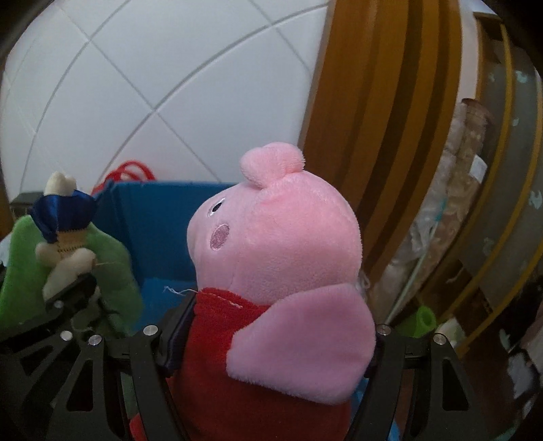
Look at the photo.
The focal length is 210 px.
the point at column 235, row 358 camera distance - 0.064 m
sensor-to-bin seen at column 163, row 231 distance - 0.458 m
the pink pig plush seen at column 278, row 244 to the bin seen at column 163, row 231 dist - 0.455 m
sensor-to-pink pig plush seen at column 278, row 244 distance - 0.081 m
